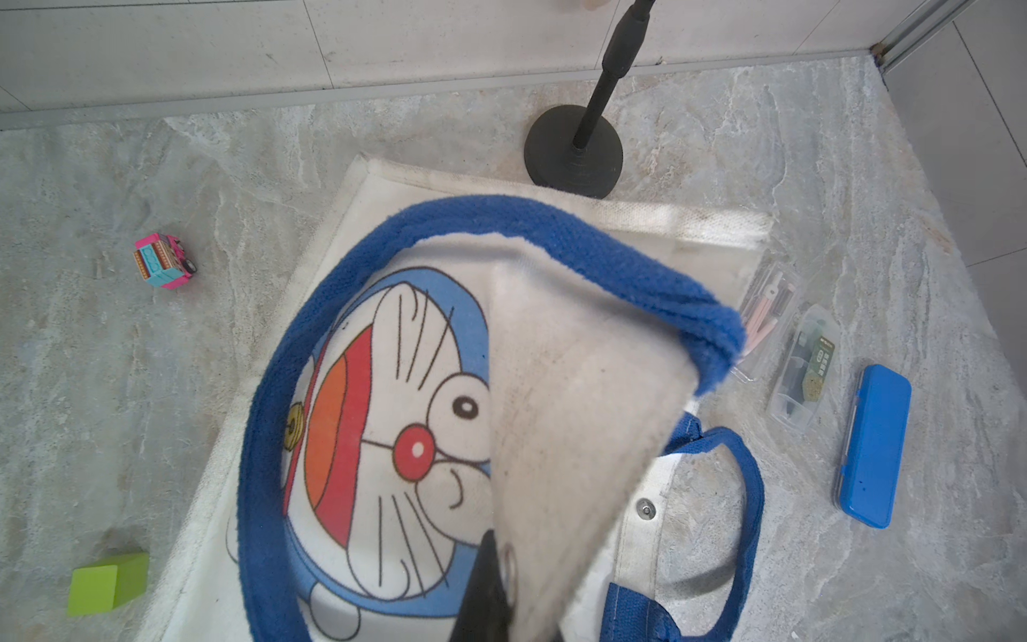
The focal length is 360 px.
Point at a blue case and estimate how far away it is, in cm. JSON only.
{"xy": [875, 445], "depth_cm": 37.0}
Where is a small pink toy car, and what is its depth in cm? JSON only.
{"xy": [164, 260], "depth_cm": 30.5}
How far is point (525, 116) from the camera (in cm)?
41.4
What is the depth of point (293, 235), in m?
0.35
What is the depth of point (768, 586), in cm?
34.2
